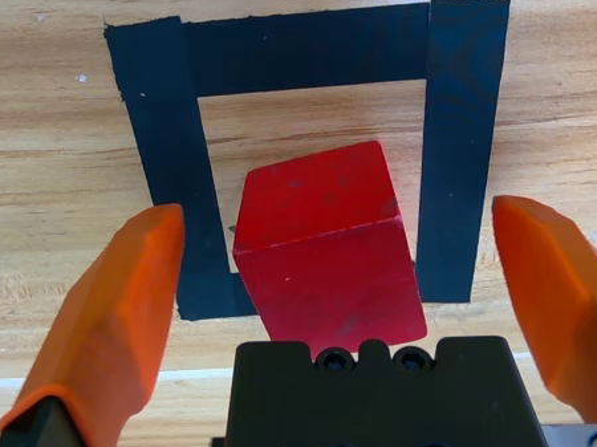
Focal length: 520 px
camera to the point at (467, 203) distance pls 16.0 cm
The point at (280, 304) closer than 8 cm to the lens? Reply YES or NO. NO
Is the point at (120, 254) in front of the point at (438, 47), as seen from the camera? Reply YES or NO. YES
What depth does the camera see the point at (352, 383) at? 7.4 cm
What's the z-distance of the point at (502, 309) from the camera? 18.6 cm
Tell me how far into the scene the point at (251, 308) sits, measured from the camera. 18.6 cm
